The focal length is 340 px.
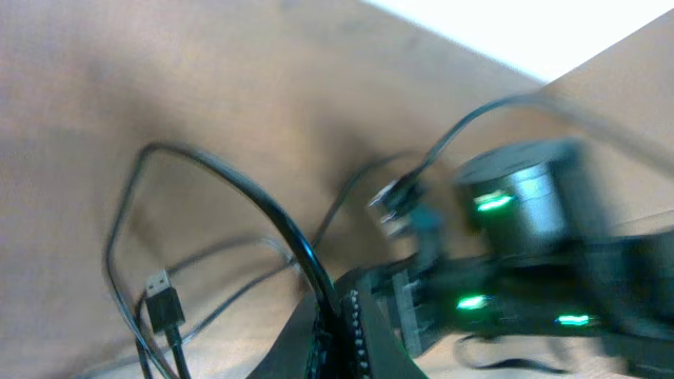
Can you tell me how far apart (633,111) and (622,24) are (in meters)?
0.195

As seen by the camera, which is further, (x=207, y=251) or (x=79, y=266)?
(x=207, y=251)

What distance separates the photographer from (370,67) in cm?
49.1

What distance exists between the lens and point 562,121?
0.801 meters

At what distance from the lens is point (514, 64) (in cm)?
76.7

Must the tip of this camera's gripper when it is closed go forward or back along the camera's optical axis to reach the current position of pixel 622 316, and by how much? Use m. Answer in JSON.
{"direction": "forward", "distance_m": 0.063}

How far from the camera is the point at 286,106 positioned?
389 millimetres

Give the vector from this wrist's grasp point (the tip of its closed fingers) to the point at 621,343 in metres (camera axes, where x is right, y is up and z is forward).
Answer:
(0.135, -0.039, 0.065)

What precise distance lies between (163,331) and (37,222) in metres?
0.117

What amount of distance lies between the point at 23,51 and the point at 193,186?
0.545ft

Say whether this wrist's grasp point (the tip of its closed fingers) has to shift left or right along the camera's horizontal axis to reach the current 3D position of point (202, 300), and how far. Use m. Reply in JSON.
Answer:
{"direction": "left", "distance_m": 0.111}

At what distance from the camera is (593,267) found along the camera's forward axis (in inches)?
6.48

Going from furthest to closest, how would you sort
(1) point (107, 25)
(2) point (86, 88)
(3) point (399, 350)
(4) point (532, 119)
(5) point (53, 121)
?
1. (4) point (532, 119)
2. (1) point (107, 25)
3. (2) point (86, 88)
4. (5) point (53, 121)
5. (3) point (399, 350)

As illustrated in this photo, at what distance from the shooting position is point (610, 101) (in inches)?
31.49

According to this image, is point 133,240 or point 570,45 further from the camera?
point 570,45

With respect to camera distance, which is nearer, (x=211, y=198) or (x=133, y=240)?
(x=133, y=240)

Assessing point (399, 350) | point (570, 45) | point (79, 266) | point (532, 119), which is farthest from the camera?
point (570, 45)

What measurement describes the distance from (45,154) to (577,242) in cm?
35.5

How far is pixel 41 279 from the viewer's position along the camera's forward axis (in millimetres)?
231

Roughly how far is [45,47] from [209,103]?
5.17 inches

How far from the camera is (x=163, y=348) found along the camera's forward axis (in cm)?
25.2

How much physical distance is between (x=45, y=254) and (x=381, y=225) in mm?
305

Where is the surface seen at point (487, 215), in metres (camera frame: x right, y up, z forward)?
(0.080, -0.014, 0.184)

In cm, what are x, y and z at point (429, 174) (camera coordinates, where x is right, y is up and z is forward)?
(12.6, 2.2, 48.1)

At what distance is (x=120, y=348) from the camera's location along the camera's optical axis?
0.241 meters

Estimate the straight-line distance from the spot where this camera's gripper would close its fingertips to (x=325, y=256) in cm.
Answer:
25.9

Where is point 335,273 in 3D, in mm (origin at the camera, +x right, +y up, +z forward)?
(-4, -85, 350)
